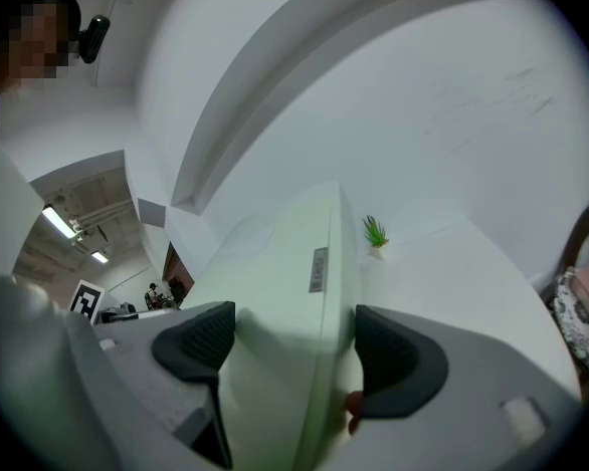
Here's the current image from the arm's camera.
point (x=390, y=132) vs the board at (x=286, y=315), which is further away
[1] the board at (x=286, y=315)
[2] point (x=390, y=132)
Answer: 2
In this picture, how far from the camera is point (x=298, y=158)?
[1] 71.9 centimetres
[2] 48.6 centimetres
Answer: 2
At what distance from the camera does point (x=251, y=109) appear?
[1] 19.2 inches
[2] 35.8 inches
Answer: 1
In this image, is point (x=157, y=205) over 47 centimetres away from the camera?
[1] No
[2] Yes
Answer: 2
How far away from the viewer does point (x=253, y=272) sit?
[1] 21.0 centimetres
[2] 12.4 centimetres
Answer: 2
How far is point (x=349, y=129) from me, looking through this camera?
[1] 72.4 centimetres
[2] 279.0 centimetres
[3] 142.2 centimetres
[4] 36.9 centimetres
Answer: 4
